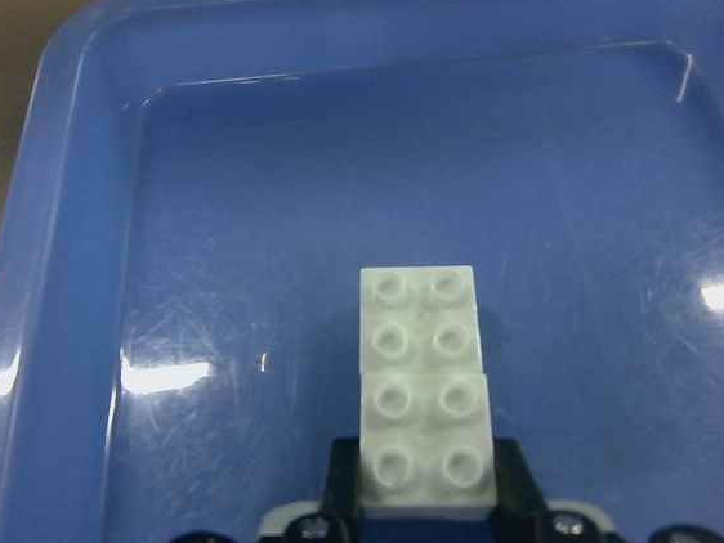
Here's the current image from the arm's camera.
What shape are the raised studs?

The raised studs are round.

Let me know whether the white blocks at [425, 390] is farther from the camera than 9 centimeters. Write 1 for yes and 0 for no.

1

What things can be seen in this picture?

White studded blocks, a blue tray, gripper fingers

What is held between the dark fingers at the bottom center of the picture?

It is a white toy building block with studs on top.

